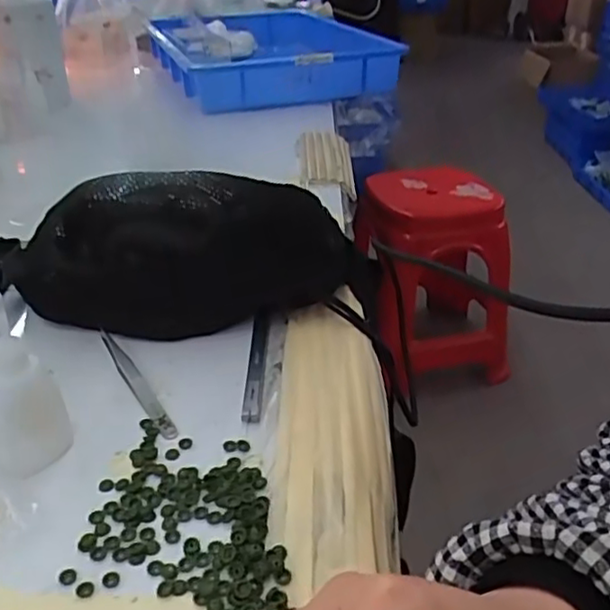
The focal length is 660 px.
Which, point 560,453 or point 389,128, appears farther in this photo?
point 389,128

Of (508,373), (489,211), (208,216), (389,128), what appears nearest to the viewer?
(208,216)

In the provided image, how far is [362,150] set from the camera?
2.667 metres

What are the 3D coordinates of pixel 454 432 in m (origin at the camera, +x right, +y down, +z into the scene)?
(0.382, 0.324, 1.691)

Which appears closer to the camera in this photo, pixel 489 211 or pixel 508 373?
pixel 489 211

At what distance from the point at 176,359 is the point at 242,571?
19.2cm

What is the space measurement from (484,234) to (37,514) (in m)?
1.353

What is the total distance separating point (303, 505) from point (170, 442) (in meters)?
0.096

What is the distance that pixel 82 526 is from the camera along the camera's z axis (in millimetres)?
345

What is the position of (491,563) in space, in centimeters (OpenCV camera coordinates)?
(7.6, 10.5, 26.9)

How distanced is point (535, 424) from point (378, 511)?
1.498 meters

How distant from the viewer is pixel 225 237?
47.9 centimetres

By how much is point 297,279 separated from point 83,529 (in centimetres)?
25.0

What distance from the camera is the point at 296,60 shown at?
1035 millimetres

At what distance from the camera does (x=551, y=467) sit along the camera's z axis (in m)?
1.697

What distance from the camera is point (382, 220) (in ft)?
4.898

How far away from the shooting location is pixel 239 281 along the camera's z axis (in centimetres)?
49.6

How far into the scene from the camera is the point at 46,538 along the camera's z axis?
335 millimetres

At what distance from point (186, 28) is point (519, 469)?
130.6 centimetres

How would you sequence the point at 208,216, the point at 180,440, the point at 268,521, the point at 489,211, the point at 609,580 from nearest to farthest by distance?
the point at 609,580 → the point at 268,521 → the point at 180,440 → the point at 208,216 → the point at 489,211

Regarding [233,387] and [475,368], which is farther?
[475,368]

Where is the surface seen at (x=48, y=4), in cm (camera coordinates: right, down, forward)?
(-39.0, -45.7, 100.1)

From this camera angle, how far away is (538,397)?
1.731 meters
